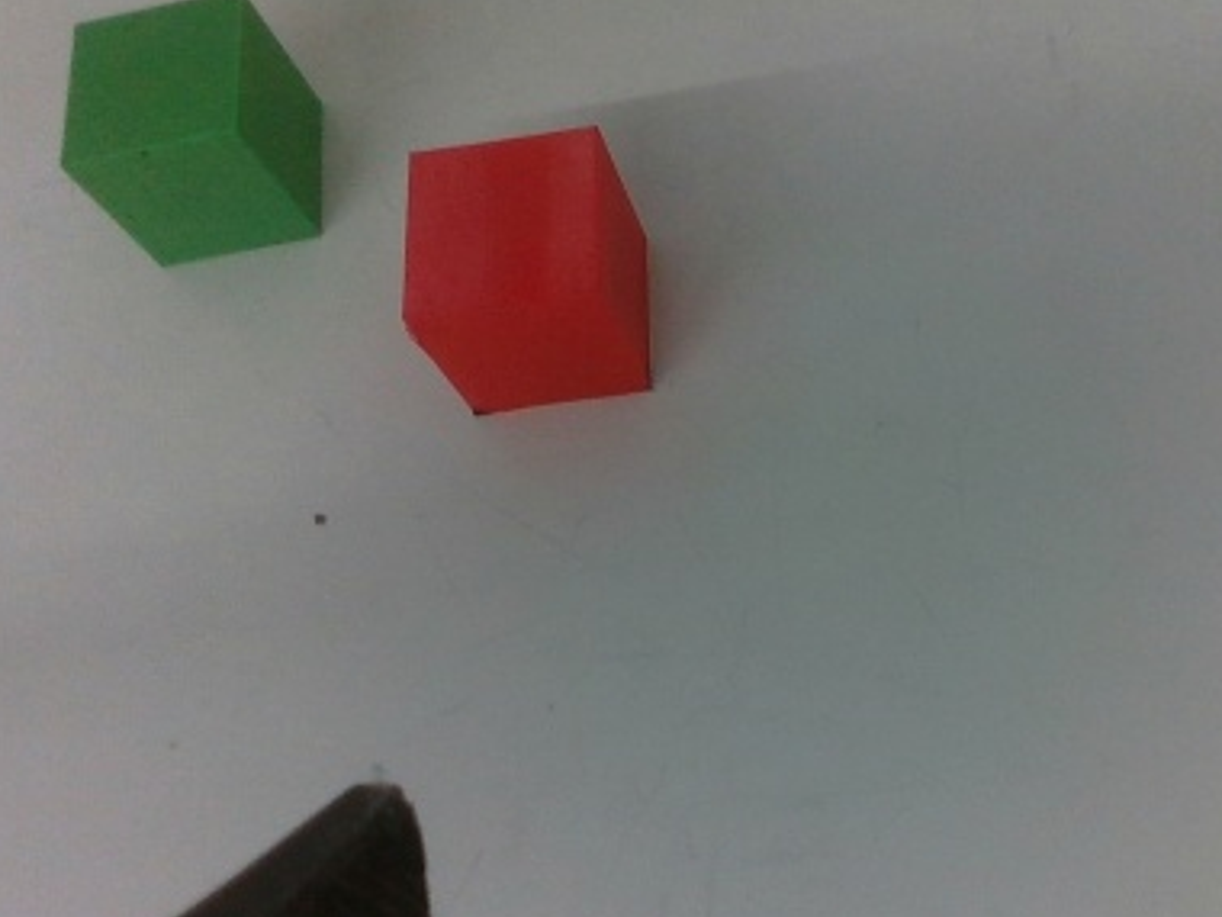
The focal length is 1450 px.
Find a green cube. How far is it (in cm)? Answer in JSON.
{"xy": [191, 152], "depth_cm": 39.4}
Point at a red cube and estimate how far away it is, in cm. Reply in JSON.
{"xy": [525, 320], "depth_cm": 35.2}
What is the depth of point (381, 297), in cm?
42.1
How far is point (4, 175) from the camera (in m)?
0.465
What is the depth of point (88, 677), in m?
0.385
